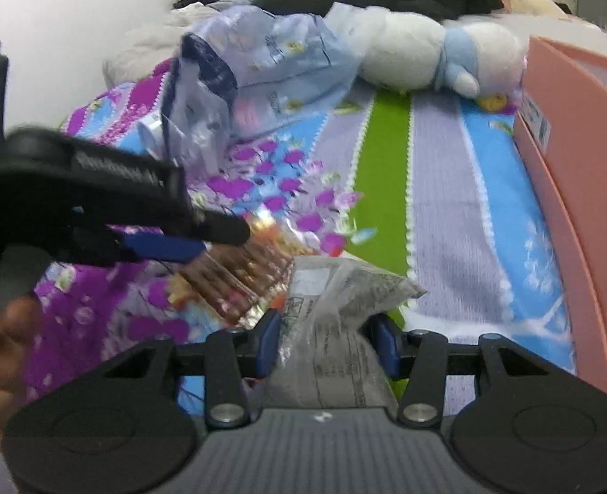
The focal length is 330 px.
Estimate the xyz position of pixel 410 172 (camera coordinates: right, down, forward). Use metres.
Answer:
(0.090, -0.062, 0.262)

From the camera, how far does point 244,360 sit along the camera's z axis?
0.297ft

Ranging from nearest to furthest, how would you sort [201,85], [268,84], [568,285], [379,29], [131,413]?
[131,413] < [568,285] < [201,85] < [379,29] < [268,84]

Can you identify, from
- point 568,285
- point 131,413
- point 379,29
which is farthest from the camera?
point 379,29

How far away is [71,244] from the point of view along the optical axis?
6.35 inches

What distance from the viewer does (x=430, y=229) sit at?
211 mm

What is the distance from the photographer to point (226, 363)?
3.07 inches

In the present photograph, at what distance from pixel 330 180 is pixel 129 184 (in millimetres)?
186

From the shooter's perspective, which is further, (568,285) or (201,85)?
(201,85)

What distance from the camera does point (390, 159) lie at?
280 mm

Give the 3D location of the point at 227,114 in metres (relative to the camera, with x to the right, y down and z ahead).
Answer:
(-0.071, -0.121, 0.281)

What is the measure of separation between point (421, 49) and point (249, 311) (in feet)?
1.071

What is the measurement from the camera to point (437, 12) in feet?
1.691

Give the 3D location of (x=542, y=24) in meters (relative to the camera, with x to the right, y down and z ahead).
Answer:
(0.570, -0.543, 0.500)

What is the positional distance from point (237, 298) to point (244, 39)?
0.268m

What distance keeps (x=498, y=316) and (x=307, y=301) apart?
0.112m

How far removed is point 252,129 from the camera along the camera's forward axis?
34.3 cm

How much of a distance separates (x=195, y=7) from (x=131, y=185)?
1.777m

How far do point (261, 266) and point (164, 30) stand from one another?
0.776 metres

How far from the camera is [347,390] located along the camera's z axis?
0.320 feet

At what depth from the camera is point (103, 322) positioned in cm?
18.8

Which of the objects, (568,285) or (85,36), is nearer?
(568,285)

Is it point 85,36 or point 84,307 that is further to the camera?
point 85,36
